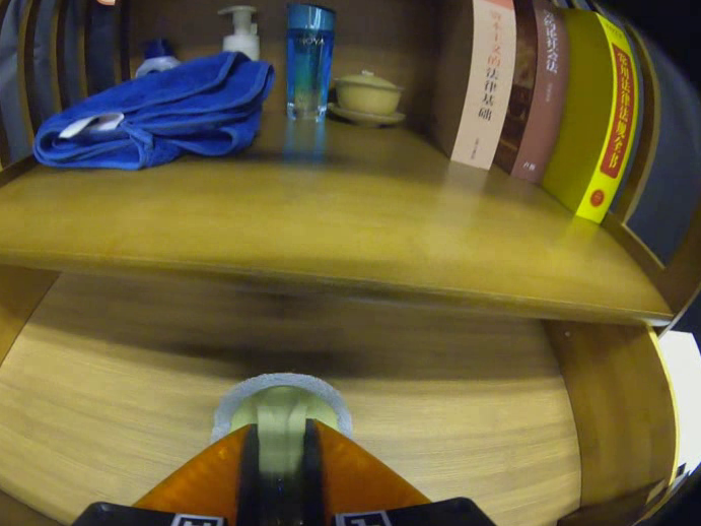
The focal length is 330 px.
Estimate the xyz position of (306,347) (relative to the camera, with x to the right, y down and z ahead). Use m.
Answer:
(-0.029, 0.066, 0.219)

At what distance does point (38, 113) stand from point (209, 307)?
0.971ft

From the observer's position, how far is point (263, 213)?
15.2 centimetres

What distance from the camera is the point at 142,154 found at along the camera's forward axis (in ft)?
0.583

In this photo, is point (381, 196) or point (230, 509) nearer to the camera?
point (230, 509)

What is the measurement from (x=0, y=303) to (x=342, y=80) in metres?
0.419

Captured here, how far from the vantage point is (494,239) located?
168mm

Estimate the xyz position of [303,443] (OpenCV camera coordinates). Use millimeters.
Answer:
(-15, 80, 111)

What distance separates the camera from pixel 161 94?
182 millimetres

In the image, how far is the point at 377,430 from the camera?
0.178 meters

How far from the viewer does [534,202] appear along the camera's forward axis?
0.788 feet

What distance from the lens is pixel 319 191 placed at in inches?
7.11

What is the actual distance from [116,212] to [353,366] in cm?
18.2

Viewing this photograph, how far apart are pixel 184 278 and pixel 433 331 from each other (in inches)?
7.76

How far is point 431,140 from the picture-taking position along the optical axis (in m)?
0.350

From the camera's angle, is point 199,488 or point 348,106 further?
point 348,106

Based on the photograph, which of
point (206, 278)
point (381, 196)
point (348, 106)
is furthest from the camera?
point (348, 106)
